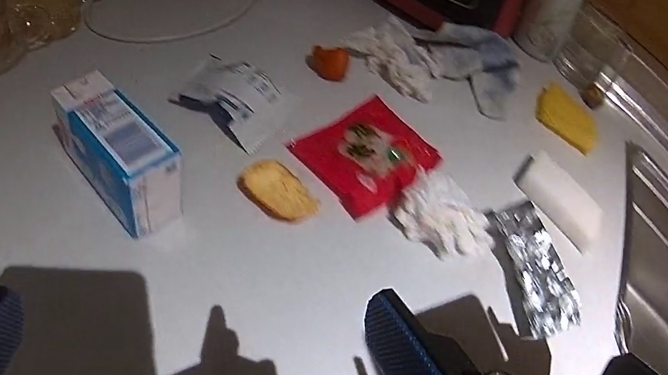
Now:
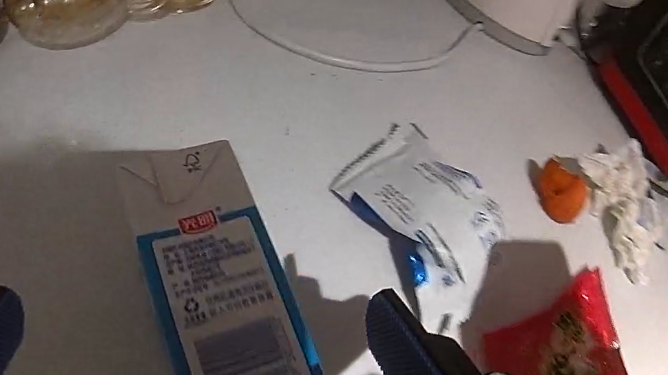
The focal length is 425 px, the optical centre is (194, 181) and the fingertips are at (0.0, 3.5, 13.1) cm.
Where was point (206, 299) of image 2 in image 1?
[104, 122]
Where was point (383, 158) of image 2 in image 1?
[194, 75]
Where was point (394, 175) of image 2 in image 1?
[200, 78]
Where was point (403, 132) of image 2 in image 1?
[209, 62]
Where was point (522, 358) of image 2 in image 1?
[324, 149]
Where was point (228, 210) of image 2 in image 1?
[105, 91]
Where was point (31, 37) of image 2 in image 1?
out of view
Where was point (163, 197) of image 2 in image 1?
[74, 96]
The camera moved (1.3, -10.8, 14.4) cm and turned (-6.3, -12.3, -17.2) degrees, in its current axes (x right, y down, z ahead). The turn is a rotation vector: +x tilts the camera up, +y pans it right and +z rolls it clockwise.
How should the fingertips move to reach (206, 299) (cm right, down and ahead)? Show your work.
Match in image 1: (104, 122)
Lens distortion: small
Without the rotation = (104, 122) rotated by (6.3, 12.3, 17.2) degrees = (223, 65)
Disparity in y = 65 - 299 = -234 px
Pixels from centre = 65 - 181 = -116 px
Depth = (focal length * move down - pixels from centre * move ahead) / disparity = (425 * (-10.8) - (-116) * 14.4) / (-234) = (-4590 - (-1670.4)) / (-234) = -2919.6 / (-234) = 12.5 cm
Right of the camera = (x - centre x) * depth / focal length = (206 - 194) * 12.5 / 425 = 0.4 cm
Down from the camera = (y - centre y) * depth / focal length = (299 - 181) * 12.5 / 425 = 3.5 cm
Offset = (right, down, depth) - fingertips = (0.4, 3.5, 12.5) - (0.0, 3.5, 13.1) = (0.4, 0.0, -0.6) cm
Would the fingertips close on that exact spot? yes
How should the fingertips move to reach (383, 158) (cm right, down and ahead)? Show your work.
Match in image 1: (194, 75)
Lens distortion: large, but it has little effect on this depth
Without the rotation = (194, 75) rotated by (6.3, 12.3, 17.2) degrees = (328, 39)
Disparity in y = 39 - 158 = -119 px
Pixels from centre = 39 - 181 = -142 px
Depth = (focal length * move down - pixels from centre * move ahead) / disparity = (425 * (-10.8) - (-142) * 14.4) / (-119) = (-4590 - (-2044.8)) / (-119) = -2545.2 / (-119) = 21.4 cm
Right of the camera: about 10.2 cm
Down from the camera: about -1.2 cm
Offset = (right, down, depth) - fingertips = (10.2, -1.2, 21.4) - (0.0, 3.5, 13.1) = (10.2, -4.7, 8.3) cm
Would the fingertips close on that exact spot? no
